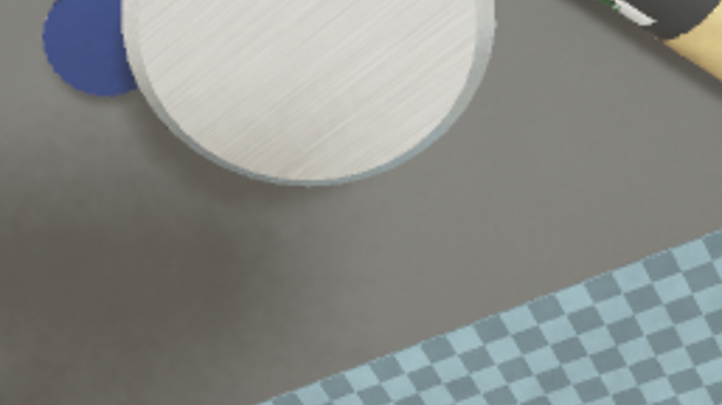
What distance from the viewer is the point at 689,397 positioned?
4.170 ft

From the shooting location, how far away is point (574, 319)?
1.212m

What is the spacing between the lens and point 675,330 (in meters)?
1.221

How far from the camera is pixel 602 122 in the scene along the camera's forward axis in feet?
1.172

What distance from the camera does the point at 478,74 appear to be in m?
0.227

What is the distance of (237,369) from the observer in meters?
0.410
